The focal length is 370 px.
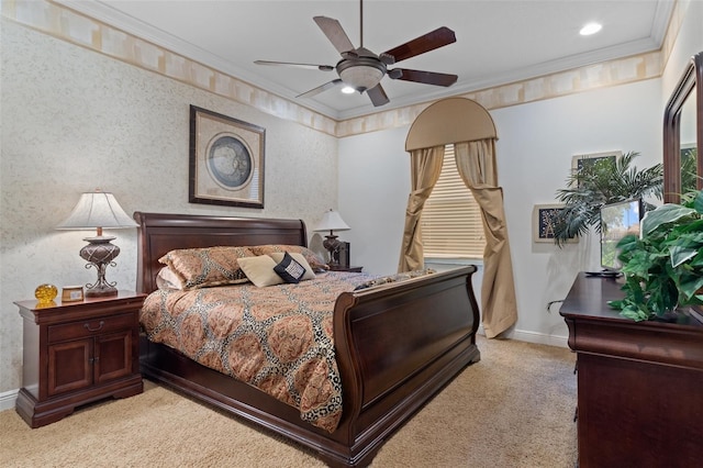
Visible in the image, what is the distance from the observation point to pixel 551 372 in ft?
10.3

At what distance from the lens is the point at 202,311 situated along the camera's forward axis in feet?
8.30

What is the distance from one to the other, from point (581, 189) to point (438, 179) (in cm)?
169

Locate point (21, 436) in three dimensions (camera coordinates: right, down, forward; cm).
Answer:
(-196, 121, 218)

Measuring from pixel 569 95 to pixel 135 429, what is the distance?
4.74 meters

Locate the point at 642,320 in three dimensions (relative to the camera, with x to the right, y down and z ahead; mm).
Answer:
(896, 266, 1131)

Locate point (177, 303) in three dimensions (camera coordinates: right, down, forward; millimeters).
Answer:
(-1309, 524, 2758)

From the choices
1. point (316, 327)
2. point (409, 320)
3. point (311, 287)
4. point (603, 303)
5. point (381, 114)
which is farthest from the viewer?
point (381, 114)

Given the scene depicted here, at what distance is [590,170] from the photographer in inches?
131

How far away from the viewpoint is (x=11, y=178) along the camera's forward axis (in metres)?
2.54

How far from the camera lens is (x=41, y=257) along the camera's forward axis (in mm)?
2686

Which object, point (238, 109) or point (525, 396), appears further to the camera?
point (238, 109)

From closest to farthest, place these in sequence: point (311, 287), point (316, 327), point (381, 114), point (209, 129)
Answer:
point (316, 327)
point (311, 287)
point (209, 129)
point (381, 114)

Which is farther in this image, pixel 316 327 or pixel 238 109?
pixel 238 109

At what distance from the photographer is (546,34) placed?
335 centimetres

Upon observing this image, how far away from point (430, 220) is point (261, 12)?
3004mm

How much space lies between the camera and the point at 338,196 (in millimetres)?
5598

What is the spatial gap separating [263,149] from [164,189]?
4.31 ft

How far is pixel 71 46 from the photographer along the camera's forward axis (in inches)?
112

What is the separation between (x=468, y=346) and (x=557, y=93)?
2807 millimetres

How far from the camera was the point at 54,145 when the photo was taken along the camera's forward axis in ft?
8.98

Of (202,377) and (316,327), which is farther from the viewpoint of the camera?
(202,377)

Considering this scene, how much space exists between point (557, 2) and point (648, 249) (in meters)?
2.63
